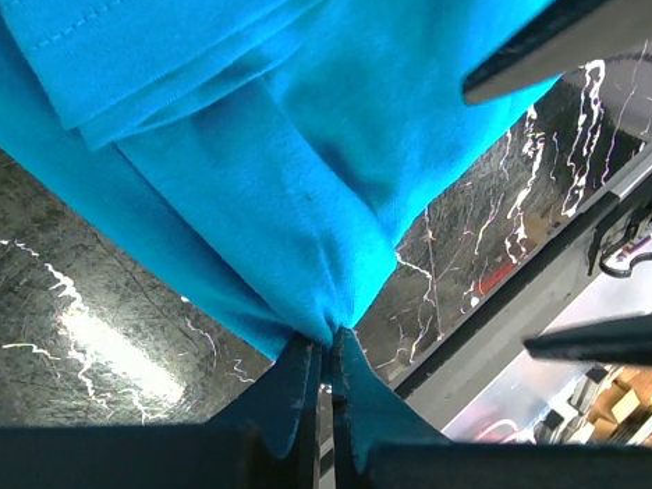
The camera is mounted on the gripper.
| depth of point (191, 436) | 3.3 cm. |
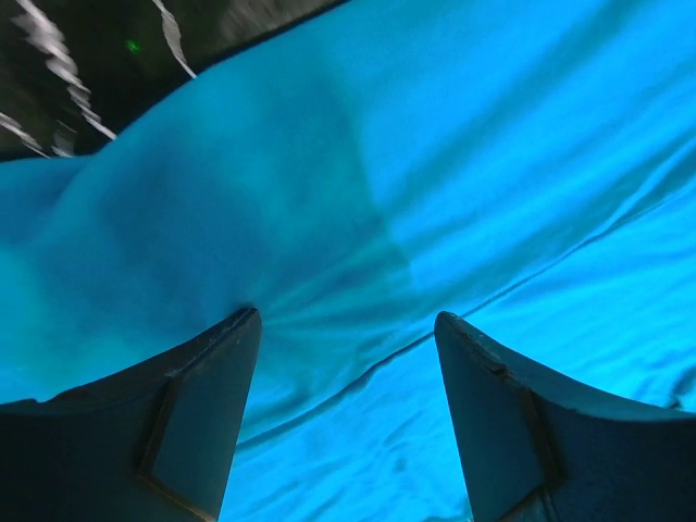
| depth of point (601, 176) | 16.8 cm. |
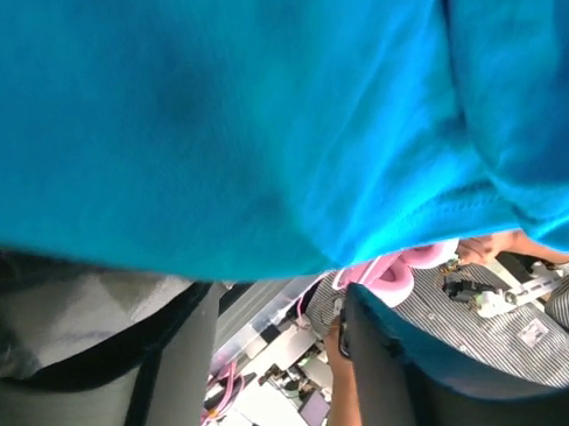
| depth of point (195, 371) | 11.0 cm. |
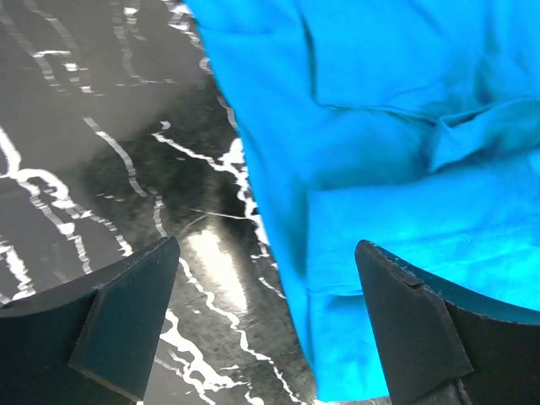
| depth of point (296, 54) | 17.5 cm. |
